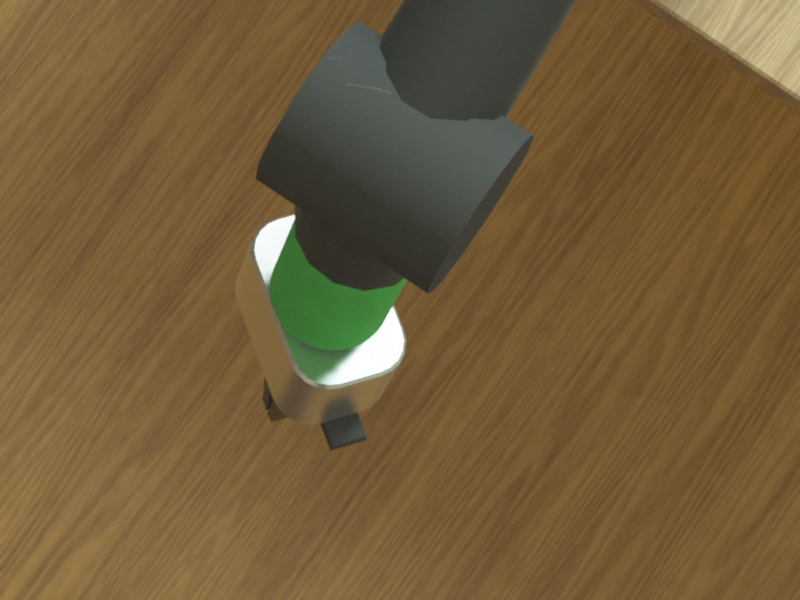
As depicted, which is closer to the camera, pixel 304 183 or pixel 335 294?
pixel 304 183

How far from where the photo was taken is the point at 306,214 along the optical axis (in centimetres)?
118.2

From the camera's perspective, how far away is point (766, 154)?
8.174 ft

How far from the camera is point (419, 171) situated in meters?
1.111

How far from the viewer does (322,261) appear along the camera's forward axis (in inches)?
46.94

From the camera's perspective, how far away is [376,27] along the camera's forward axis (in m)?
2.508

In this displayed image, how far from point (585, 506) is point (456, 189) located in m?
1.359

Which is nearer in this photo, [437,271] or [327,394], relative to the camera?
[437,271]

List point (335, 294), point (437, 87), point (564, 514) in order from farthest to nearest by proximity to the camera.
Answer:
1. point (564, 514)
2. point (335, 294)
3. point (437, 87)

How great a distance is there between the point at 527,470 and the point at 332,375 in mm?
1190

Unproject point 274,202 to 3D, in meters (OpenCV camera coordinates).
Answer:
(-0.108, -0.084, 2.484)

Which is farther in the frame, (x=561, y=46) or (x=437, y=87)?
(x=561, y=46)

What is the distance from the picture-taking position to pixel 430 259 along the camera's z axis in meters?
1.120

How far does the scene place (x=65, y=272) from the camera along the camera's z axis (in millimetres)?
2474

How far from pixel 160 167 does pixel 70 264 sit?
0.372 feet

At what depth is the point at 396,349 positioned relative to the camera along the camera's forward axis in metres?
1.282

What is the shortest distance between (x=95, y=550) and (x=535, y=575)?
37.1 centimetres

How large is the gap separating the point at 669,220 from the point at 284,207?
330 millimetres

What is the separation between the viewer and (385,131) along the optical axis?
43.82 inches

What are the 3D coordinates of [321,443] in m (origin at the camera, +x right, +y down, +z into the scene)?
(-0.066, 0.121, 2.452)

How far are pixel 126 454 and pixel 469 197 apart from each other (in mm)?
1376

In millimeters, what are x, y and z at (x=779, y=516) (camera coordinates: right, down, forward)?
(320, 183, 2444)

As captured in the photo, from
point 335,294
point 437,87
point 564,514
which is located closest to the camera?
point 437,87
